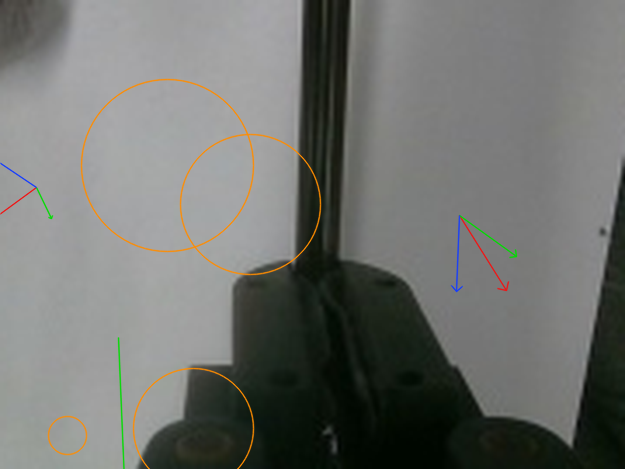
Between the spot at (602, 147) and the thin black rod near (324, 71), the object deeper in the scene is the spot at (602, 147).
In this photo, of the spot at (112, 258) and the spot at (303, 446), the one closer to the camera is the spot at (303, 446).
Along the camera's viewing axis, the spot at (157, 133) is eighteen centimetres out.
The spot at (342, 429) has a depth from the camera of nine centimetres.
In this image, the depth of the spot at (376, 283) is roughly twelve centimetres.
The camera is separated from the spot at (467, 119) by twenty centimetres.
